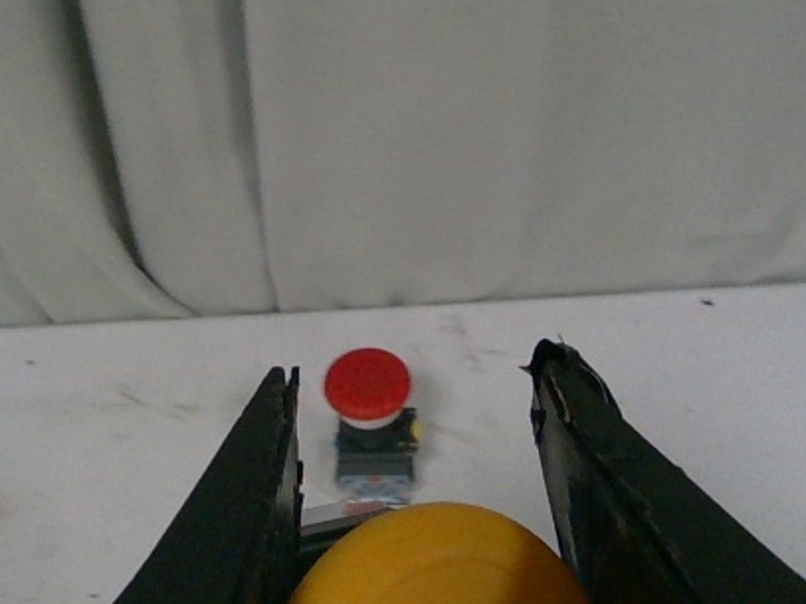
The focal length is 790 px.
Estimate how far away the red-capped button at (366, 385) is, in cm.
33.5
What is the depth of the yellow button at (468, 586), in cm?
7.6
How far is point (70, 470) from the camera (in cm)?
40.2
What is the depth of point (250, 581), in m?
0.065
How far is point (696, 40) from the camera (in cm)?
33.3
